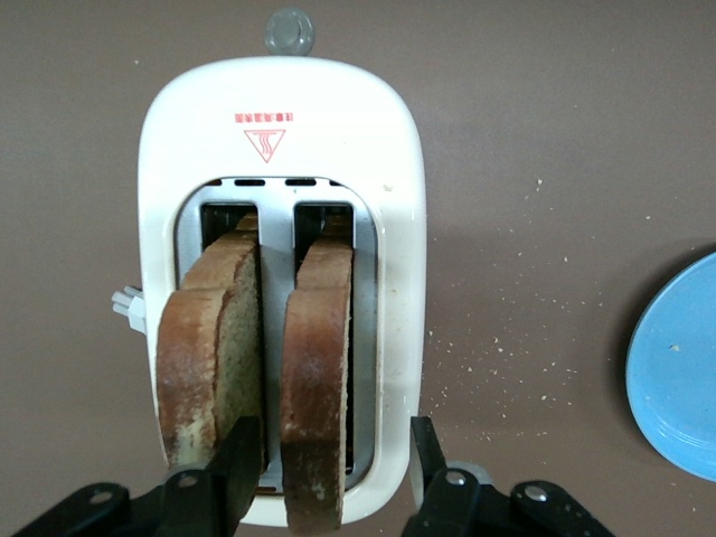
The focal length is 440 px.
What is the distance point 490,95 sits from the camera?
321 millimetres

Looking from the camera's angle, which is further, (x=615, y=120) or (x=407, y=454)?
(x=615, y=120)

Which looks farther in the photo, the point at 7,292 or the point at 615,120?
the point at 7,292

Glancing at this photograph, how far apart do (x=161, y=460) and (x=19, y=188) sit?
26.0 cm

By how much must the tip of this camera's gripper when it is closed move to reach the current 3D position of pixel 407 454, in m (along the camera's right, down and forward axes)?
(0.032, 0.024, 0.042)

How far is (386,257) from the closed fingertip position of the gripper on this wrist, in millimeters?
74

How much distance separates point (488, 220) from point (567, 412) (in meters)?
0.177

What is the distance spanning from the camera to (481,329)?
35.4 centimetres

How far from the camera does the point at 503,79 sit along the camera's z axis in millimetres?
318

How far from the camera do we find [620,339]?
0.350 meters

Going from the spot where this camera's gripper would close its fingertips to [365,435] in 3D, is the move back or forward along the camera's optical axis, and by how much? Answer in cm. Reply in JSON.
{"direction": "forward", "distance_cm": 3.7}

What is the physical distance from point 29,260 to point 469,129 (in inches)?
14.71

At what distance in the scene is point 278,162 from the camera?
179 mm

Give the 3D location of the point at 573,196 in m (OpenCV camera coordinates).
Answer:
(0.163, -0.059, 0.332)

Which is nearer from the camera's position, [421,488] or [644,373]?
[421,488]

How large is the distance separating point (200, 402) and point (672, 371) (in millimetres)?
370

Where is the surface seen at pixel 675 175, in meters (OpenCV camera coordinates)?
(0.237, -0.074, 0.325)

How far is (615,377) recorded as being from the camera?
35.6 cm

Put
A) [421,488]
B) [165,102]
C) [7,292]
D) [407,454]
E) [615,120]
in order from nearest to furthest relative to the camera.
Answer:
[421,488] < [165,102] < [407,454] < [615,120] < [7,292]

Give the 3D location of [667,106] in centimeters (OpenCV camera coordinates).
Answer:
(22.5, -12.3, 31.7)

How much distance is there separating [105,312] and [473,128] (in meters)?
0.336

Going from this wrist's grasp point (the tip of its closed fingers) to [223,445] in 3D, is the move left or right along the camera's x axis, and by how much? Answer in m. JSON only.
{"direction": "left", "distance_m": 0.033}

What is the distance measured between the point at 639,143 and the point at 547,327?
15.5cm

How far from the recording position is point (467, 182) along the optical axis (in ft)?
1.094

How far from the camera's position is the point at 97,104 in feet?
1.095

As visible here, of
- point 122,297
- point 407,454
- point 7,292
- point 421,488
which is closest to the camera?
point 421,488

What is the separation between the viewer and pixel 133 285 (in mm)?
360
